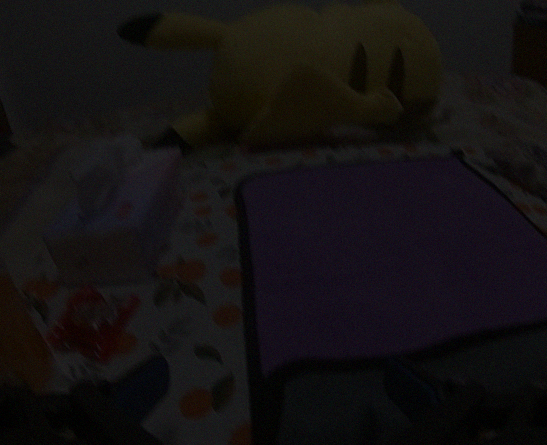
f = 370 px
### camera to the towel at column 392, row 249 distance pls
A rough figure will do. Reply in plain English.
Around 29 cm.

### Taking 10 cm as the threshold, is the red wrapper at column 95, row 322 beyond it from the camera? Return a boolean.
true

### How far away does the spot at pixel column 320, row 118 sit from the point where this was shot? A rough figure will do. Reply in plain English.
I'd say 48 cm.

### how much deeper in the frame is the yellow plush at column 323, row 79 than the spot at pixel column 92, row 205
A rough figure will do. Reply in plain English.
That's about 17 cm.

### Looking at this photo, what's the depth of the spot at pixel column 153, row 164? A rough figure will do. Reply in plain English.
Estimated at 34 cm.

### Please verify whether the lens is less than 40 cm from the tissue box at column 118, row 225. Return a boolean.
true

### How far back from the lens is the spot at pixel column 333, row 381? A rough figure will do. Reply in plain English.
I'd say 18 cm.

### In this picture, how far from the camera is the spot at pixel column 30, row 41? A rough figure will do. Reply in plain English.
It's 125 cm away.

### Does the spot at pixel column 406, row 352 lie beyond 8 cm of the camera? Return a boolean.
true

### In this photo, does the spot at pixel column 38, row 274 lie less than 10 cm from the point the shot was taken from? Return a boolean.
false

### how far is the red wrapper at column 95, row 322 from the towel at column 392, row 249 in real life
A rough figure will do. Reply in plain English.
It comes to 24 cm.

